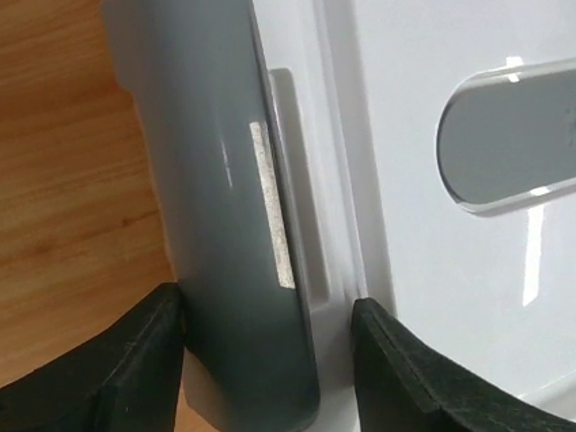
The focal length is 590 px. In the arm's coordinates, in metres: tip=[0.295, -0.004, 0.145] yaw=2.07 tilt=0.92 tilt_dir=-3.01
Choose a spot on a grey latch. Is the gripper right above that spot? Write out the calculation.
Grey latch: pixel (208, 170)
Where the gripper would land: (268, 303)
Gap right in the image ≈ -0.024 m
Gap up in the image ≈ 0.031 m
Image right, in the arm's axes = (cos(yaw), sin(yaw)) = (cos(2.07), sin(2.07)) = (-0.479, 0.878)
Image up, in the arm's axes = (-sin(yaw), cos(yaw)) = (-0.878, -0.479)
Move = gap right × image right + gap up × image up = -0.024 × (-0.479, 0.878) + 0.031 × (-0.878, -0.479) = (-0.016, -0.036) m
Target = tip + move = (0.295, -0.004) + (-0.016, -0.036) = (0.279, -0.040) m
Length of the move = √((-0.016)² + (-0.036)²) = 0.039 m
Lined up (within 0.02 m)? 0.039 ≥ 0.02, so no
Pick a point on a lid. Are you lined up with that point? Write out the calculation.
Lid: pixel (569, 8)
Where the gripper would land: (268, 303)
Gap right in the image ≈ 0.079 m
Gap up in the image ≈ 0.081 m
Image right, in the arm's axes = (cos(yaw), sin(yaw)) = (cos(2.07), sin(2.07)) = (-0.479, 0.878)
Image up, in the arm's axes = (-sin(yaw), cos(yaw)) = (-0.878, -0.479)
Move = gap right × image right + gap up × image up = 0.079 × (-0.479, 0.878) + 0.081 × (-0.878, -0.479) = (-0.109, 0.031) m
Target = tip + move = (0.295, -0.004) + (-0.109, 0.031) = (0.186, 0.027) m
Length of the move = √((-0.109)² + 0.031²) = 0.113 m
Lined up (within 0.02 m)? 0.113 ≥ 0.02, so no
